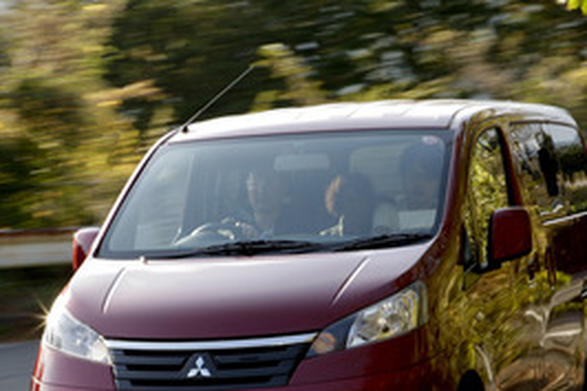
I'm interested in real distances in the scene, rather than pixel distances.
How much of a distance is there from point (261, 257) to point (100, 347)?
85 centimetres

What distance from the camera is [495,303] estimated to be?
804cm

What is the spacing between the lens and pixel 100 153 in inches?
971

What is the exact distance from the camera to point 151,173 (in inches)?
342

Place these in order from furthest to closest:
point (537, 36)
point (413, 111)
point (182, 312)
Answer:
point (537, 36) → point (413, 111) → point (182, 312)

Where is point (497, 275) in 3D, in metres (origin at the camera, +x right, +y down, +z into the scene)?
(0.93, 0.36, 8.17)

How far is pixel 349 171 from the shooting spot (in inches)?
324

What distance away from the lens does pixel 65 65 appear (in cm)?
2610

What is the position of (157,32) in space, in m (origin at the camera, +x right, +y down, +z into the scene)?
(-4.00, -4.81, 52.93)

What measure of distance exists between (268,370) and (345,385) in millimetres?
318

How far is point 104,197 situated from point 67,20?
6506mm

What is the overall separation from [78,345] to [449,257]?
63.5 inches

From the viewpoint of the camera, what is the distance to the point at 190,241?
26.5ft

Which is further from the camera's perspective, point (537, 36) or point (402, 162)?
point (537, 36)

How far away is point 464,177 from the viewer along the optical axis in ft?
26.7

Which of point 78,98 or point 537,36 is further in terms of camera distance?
point 537,36

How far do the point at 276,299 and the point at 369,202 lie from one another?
3.40 feet

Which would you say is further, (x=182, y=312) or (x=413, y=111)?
(x=413, y=111)

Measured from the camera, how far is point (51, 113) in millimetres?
24381

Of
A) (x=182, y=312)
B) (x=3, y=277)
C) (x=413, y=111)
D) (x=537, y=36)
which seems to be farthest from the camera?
(x=537, y=36)

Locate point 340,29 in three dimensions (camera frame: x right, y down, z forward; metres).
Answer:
(1.52, -5.31, 57.90)

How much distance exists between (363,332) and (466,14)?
51.7 meters

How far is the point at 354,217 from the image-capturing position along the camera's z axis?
7.99 metres
